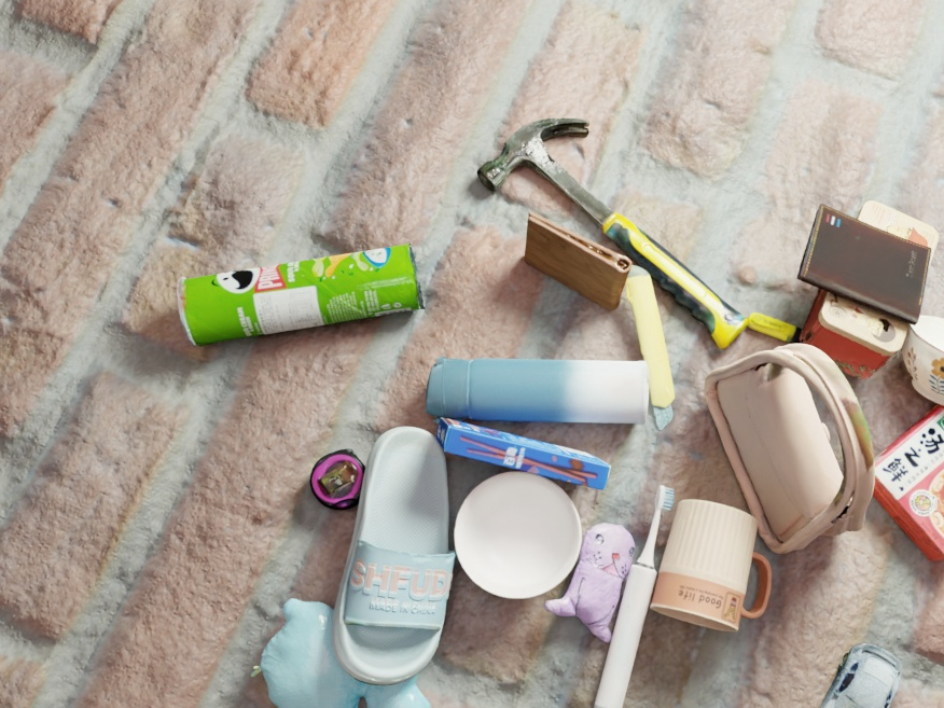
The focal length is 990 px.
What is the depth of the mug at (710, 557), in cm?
94.0
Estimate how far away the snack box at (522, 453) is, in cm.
93.9
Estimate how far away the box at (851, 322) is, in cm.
101.1
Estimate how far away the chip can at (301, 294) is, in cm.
99.8
